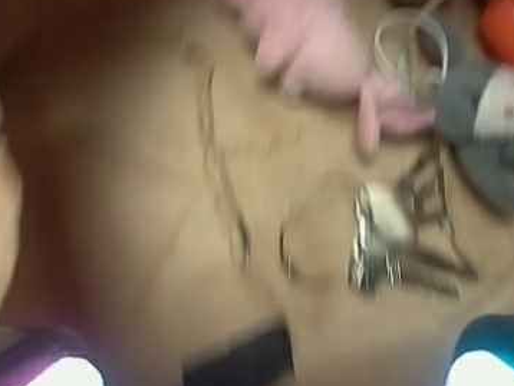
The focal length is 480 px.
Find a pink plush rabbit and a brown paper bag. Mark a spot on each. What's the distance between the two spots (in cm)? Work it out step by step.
Pink plush rabbit: at (290, 7), depth: about 19.2 cm
Brown paper bag: at (99, 215), depth: about 20.6 cm
Difference across the image: about 11.9 cm
Depth difference = 20.6 - 19.2 = 1.4 cm
Distance = sqrt(difference across the image^2 + depth difference^2) = sqrt(11.9^2 + 1.4^2) = 12.0 cm
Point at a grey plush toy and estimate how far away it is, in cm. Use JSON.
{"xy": [486, 101], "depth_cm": 18.9}
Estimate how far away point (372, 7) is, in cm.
23.1
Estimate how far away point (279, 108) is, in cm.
22.3
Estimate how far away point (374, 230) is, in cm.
22.1
